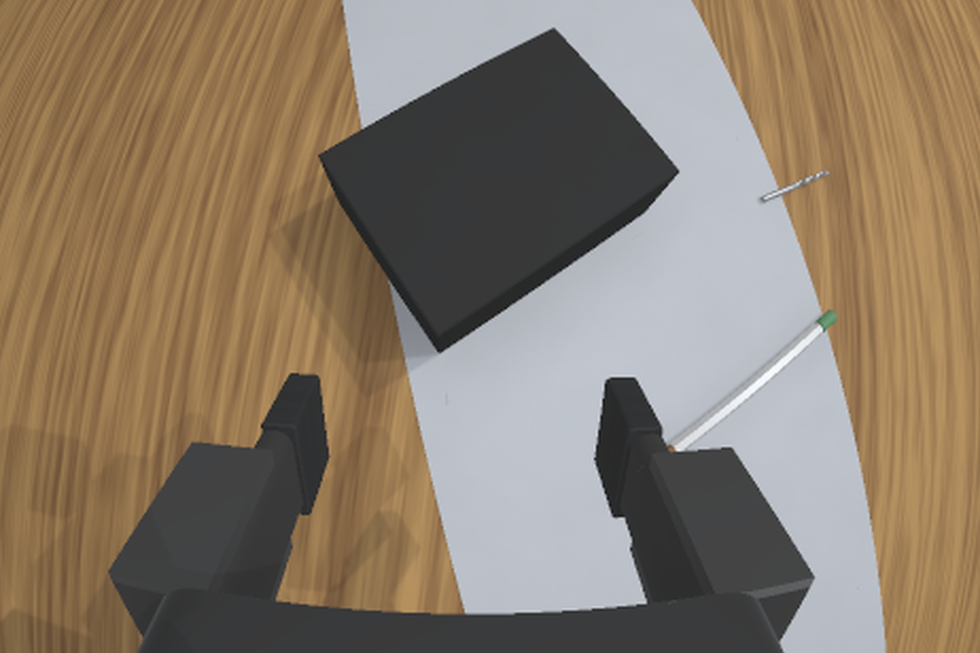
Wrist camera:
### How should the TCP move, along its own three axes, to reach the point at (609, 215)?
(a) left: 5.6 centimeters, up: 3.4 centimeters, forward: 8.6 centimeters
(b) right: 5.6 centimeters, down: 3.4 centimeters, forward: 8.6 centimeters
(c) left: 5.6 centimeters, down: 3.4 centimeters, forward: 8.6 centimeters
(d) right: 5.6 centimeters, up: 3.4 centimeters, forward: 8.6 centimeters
(d)

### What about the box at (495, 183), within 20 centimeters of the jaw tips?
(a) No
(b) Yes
(b)

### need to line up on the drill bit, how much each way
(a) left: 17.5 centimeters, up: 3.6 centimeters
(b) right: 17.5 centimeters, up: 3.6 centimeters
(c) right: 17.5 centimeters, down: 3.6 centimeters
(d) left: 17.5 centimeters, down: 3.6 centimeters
(b)

